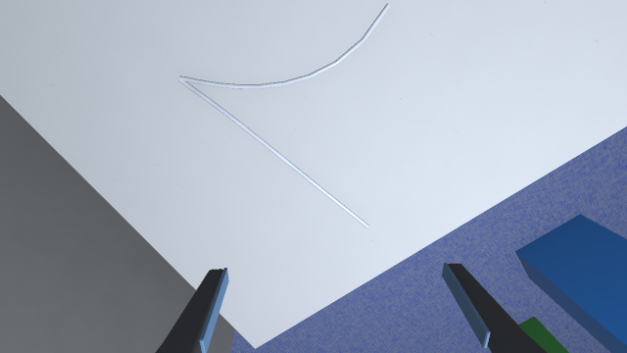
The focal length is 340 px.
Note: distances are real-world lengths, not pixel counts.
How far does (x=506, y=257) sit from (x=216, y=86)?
142.5 cm

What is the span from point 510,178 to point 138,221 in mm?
490

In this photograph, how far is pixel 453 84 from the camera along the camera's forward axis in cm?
40.9

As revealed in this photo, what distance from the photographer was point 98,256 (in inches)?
17.45

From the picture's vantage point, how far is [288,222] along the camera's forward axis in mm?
452

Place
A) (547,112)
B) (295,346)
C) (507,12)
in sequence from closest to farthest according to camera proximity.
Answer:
(507,12)
(547,112)
(295,346)

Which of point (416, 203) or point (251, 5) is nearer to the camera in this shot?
point (251, 5)

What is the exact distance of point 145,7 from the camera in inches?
13.99

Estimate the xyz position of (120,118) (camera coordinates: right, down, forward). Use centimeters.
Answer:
(-22.1, -6.7, 39.0)

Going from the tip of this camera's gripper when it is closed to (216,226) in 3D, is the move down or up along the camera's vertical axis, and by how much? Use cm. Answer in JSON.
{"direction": "down", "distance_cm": 3.0}

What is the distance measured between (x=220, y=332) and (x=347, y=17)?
517 millimetres

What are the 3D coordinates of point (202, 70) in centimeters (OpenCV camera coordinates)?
(-12.4, -11.8, 38.0)

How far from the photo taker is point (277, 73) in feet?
1.27

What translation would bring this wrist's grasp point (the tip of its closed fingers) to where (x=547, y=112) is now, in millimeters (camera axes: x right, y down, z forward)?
(286, -115, 306)

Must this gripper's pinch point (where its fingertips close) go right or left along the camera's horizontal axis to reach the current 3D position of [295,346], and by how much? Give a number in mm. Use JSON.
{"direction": "left", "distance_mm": 86}

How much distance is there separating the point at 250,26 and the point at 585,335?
2.02m

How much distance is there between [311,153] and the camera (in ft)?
1.39

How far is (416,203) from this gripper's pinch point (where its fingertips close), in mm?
359

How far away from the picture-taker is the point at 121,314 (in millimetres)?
424

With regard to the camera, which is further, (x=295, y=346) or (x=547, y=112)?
(x=295, y=346)

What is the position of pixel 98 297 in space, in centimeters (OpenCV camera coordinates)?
(-25.7, 14.5, 40.8)

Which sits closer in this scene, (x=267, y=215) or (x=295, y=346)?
(x=267, y=215)

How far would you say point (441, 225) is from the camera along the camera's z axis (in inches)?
18.62

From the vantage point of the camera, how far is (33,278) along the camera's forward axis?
355 mm

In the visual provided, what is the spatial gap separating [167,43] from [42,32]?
0.12 m

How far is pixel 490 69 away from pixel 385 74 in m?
0.13

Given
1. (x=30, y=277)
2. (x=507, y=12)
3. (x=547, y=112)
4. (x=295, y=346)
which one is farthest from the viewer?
(x=295, y=346)
